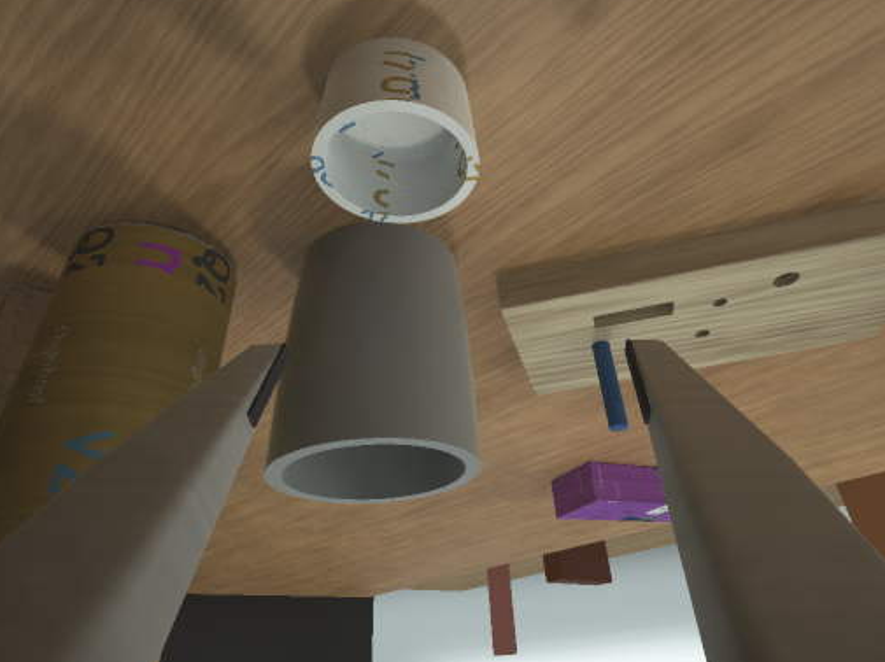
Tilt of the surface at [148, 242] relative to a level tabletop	90°
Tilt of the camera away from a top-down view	60°
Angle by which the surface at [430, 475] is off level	90°
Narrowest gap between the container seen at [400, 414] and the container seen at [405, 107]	2.9 centimetres
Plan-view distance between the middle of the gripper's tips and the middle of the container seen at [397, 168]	1.6 centimetres
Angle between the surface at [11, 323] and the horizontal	90°
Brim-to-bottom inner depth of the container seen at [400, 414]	7.7 centimetres
